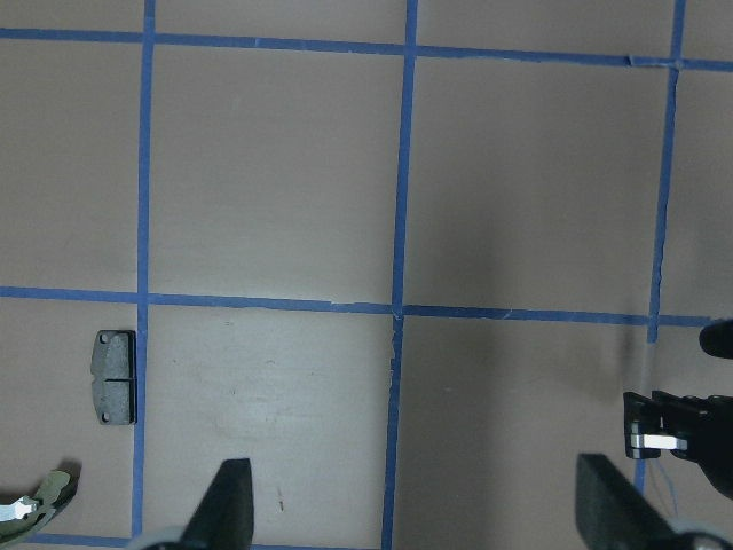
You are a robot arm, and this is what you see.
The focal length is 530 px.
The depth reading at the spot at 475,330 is 0.502 m.
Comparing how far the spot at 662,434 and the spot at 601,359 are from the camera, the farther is the spot at 601,359.
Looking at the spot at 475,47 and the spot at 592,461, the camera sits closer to the spot at 592,461.
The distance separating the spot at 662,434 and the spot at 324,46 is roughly 0.427 m.
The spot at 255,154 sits 0.491 m from the camera.
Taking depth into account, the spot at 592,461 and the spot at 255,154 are 0.420 m apart.
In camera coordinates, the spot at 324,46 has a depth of 0.485 m.
